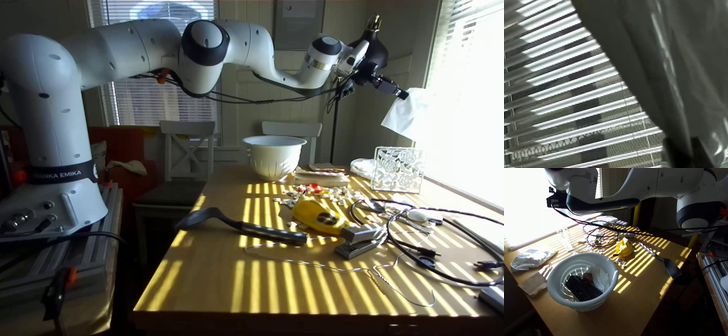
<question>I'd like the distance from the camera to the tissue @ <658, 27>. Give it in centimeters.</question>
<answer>15.5</answer>
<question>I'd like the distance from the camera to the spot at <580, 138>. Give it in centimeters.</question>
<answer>56.1</answer>
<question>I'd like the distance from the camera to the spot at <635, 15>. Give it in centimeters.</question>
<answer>15.2</answer>
